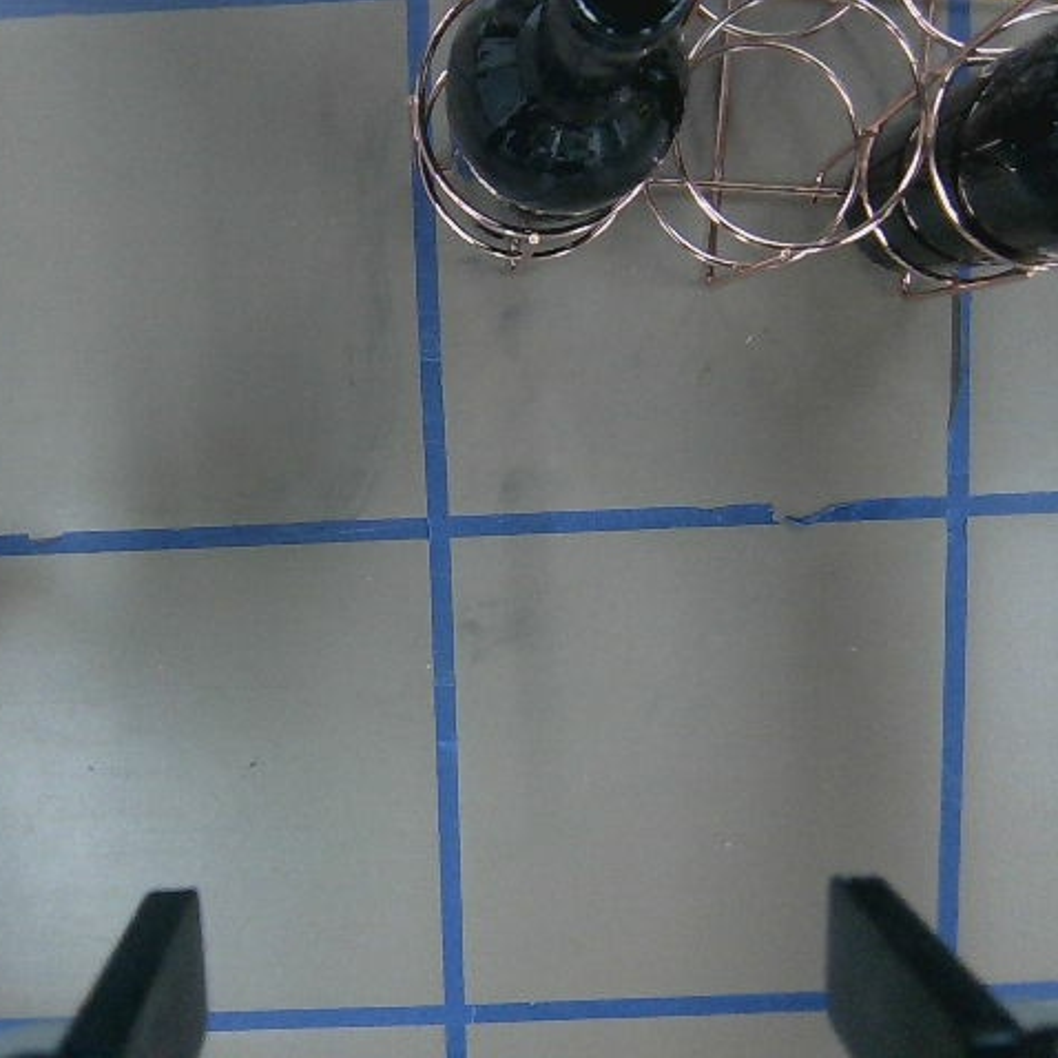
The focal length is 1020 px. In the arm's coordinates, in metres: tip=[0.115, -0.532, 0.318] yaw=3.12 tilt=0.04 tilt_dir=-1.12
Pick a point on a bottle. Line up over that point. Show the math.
Bottle: at (567, 85)
Going straight down, the gripper lands at: (474, 615)
Gap right in the image ≈ 0.023 m
Gap up in the image ≈ 0.168 m
Image right, in the arm's axes = (cos(yaw), sin(yaw)) = (cos(3.12), sin(3.12)) = (-1.000, 0.022)
Image up, in the arm's axes = (-sin(yaw), cos(yaw)) = (-0.022, -1.000)
Move = gap right × image right + gap up × image up = 0.023 × (-1.000, 0.022) + 0.168 × (-0.022, -1.000) = (-0.027, -0.167) m
Target = tip + move = (0.115, -0.532) + (-0.027, -0.167) = (0.088, -0.699) m
Distance to move = √((-0.027)² + (-0.167)²) = 0.169 m
Lined up before the move (within 0.02 m)? 0.169 ≥ 0.02, so no
